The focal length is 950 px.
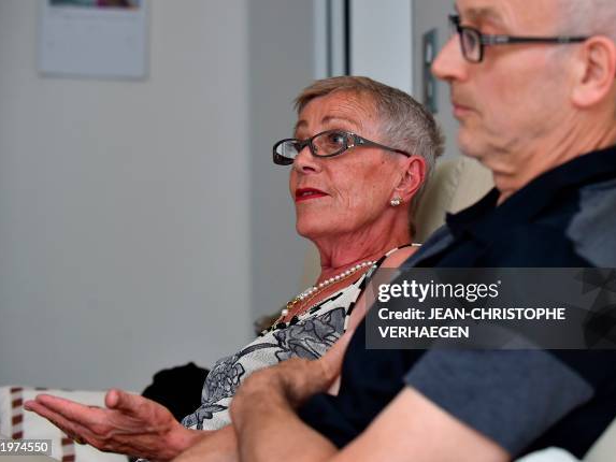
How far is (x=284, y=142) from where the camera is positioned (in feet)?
6.65

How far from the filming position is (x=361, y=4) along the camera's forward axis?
3243 mm

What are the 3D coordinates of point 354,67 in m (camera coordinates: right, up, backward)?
(0.16, 0.55, -3.20)

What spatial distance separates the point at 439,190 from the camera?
190cm

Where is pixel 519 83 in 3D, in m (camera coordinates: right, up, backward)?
(0.23, 0.16, -1.05)

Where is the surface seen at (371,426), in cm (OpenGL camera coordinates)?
(6, -19, -94)

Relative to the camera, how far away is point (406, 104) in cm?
192

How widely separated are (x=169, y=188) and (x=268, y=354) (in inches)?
83.7

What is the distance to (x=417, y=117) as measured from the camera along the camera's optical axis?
192cm

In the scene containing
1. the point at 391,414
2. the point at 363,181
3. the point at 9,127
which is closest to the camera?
the point at 391,414

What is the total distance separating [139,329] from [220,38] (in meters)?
1.18

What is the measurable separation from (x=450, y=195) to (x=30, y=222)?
220 centimetres

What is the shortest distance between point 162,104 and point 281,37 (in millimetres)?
529

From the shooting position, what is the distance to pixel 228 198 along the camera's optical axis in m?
3.73

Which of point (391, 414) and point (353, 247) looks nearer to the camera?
point (391, 414)

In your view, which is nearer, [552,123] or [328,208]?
[552,123]

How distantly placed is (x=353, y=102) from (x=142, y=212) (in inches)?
75.1

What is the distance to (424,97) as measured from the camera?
2647mm

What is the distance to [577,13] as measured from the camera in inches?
39.8

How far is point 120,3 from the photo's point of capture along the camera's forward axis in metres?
3.69

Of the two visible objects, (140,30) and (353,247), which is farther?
(140,30)

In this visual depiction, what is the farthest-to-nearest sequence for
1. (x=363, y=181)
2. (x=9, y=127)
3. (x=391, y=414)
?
(x=9, y=127) > (x=363, y=181) > (x=391, y=414)

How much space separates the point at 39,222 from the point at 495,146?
9.17 ft
